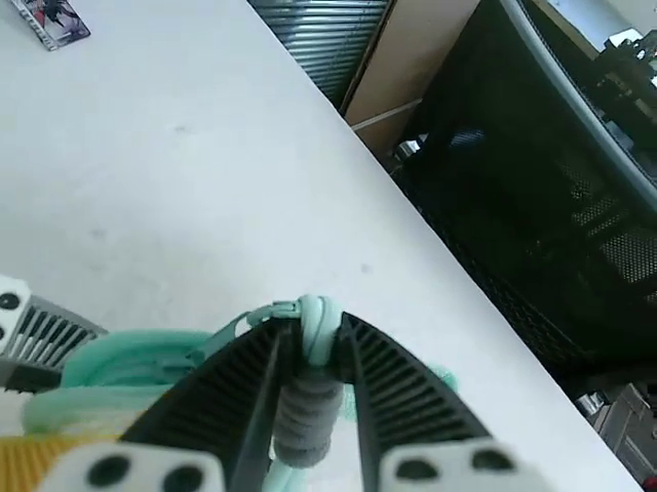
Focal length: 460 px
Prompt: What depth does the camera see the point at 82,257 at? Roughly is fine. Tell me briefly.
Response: Looks like 34cm.

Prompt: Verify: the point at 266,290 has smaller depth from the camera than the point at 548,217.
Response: yes

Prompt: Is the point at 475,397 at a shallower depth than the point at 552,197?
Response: yes

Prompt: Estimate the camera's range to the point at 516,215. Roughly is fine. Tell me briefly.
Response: Close to 60cm.

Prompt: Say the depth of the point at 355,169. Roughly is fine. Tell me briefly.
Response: Estimated at 53cm.

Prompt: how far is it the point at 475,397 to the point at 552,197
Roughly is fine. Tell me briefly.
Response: It's about 26cm.

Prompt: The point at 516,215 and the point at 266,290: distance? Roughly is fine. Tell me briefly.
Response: Around 37cm, point to point.

